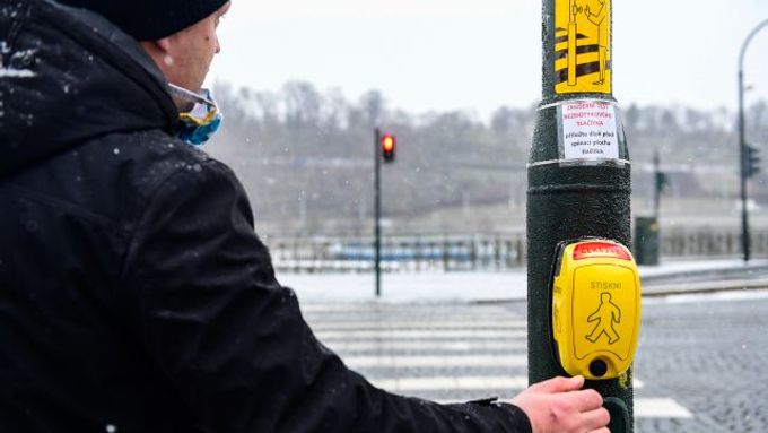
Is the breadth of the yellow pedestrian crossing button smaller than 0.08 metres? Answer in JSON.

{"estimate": false}

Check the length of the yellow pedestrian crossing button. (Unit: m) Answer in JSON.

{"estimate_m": 0.20}

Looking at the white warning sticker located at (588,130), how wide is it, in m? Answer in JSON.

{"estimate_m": 0.10}

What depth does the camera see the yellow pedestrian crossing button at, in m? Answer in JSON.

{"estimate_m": 1.72}

